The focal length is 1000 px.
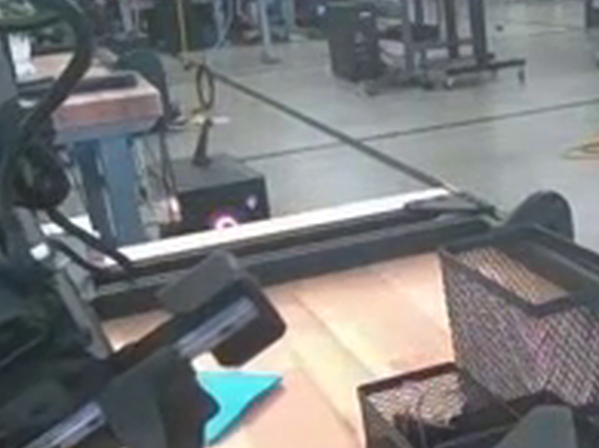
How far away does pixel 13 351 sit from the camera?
0.394 m

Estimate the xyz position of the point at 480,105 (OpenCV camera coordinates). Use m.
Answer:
(0.849, -0.552, 4.622)

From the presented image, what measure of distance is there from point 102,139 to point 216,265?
1.600m

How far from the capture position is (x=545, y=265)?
18.28 inches

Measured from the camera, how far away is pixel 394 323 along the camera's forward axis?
26.12 inches

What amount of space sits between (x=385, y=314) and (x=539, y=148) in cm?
352.2

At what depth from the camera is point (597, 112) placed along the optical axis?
14.488ft

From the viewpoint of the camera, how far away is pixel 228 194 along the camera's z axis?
280.4cm

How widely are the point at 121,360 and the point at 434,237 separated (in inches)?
17.17

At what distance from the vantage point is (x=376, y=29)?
16.002 feet

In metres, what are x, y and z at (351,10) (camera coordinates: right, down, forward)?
(0.271, -1.009, 4.878)

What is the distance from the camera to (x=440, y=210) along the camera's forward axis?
835 mm

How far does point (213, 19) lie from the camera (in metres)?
4.977

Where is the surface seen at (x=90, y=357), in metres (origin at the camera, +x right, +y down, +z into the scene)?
(-0.078, 0.052, 0.408)

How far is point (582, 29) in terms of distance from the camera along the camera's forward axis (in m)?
4.887
